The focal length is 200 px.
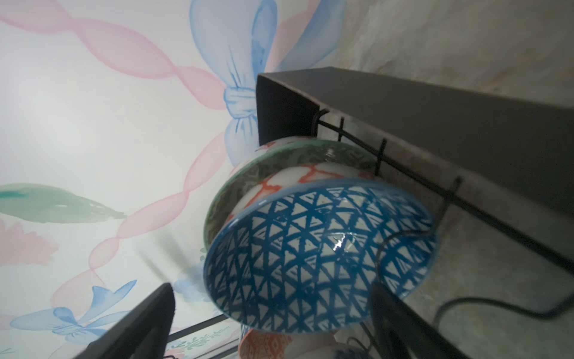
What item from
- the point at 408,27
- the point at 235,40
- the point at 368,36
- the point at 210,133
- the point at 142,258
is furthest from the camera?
the point at 142,258

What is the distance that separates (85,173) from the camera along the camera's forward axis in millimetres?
173

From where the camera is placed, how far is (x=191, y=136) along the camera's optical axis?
0.183 metres

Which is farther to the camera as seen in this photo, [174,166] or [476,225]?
[174,166]

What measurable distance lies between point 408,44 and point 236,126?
0.137 metres

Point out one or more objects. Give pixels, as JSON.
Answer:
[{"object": "rack", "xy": [435, 109]}]

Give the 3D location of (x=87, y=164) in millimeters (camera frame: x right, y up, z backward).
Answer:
(-154, 12, -169)

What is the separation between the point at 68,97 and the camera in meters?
0.138

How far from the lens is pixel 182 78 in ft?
0.501

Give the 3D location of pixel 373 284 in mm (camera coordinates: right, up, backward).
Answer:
(49, -47, -97)

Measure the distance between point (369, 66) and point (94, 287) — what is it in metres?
0.384

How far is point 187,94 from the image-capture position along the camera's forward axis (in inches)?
6.30

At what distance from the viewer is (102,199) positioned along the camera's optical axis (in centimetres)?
19.3

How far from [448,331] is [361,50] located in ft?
0.543

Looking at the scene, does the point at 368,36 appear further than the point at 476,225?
Yes

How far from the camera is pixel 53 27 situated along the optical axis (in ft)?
0.381

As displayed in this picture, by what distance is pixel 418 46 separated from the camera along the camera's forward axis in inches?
3.96

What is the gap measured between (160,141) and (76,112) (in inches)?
2.18
